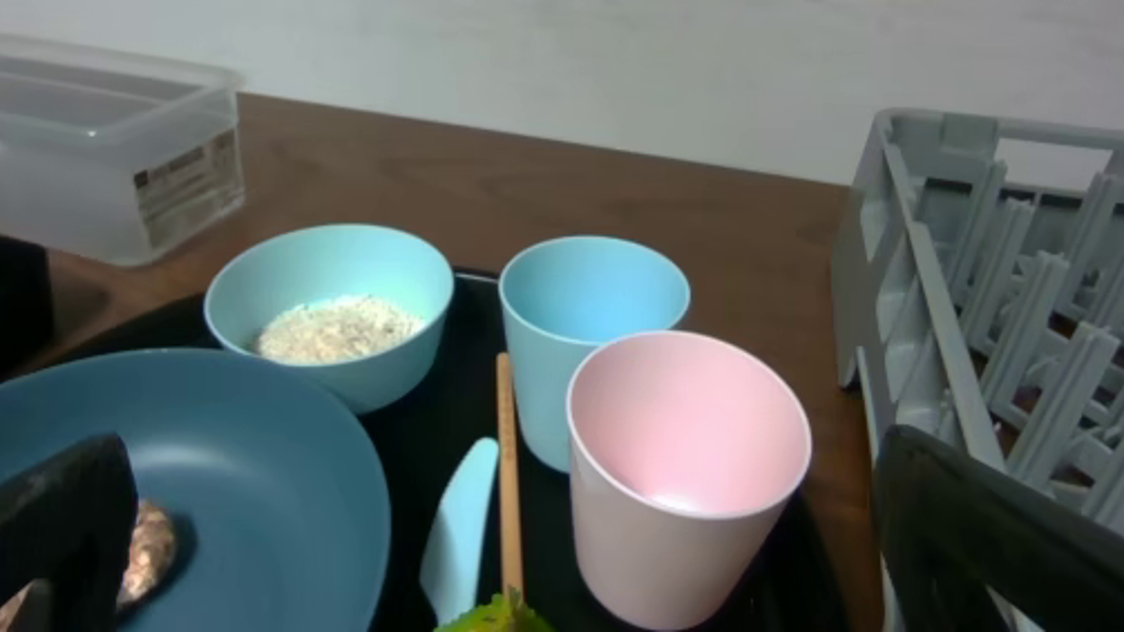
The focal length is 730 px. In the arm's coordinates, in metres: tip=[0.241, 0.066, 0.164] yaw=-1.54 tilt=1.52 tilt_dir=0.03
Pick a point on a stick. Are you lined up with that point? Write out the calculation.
Stick: at (512, 557)
Going straight down, the gripper lands: below the picture
Offset right in the picture: about 0.000 m
Offset up in the picture: about 0.116 m
Picture right, in the arm's axes = (cos(yaw), sin(yaw)) = (cos(-1.54), sin(-1.54)) = (0.031, -1.000)
Picture up, in the arm's axes = (-sin(yaw), cos(yaw)) = (1.000, 0.031)
Move = offset right * picture right + offset up * picture up = 0.000 * (0.031, -1.000) + 0.116 * (1.000, 0.031) = (0.116, 0.004) m
New position = tip + move = (0.241, 0.066) + (0.116, 0.004) = (0.357, 0.070) m
Length of the move = sqrt(0.116^2 + 0.004^2) = 0.116 m
Lined up (within 0.02 m)? 0.116 >= 0.02, so no
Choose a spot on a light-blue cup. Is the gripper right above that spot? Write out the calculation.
Light-blue cup: at (591, 289)
Going straight down, the gripper lands: below the picture
Offset right in the picture: about 0.035 m
Offset up in the picture: about 0.208 m
Picture right, in the arm's axes = (cos(yaw), sin(yaw)) = (cos(-1.54), sin(-1.54)) = (0.031, -1.000)
Picture up, in the arm's axes = (-sin(yaw), cos(yaw)) = (1.000, 0.031)
Move = offset right * picture right + offset up * picture up = 0.035 * (0.031, -1.000) + 0.208 * (1.000, 0.031) = (0.209, -0.029) m
New position = tip + move = (0.241, 0.066) + (0.209, -0.029) = (0.450, 0.037) m
Length of the move = sqrt(0.209^2 + (-0.029)^2) = 0.211 m
Lined up (within 0.02 m)? 0.211 >= 0.02, so no
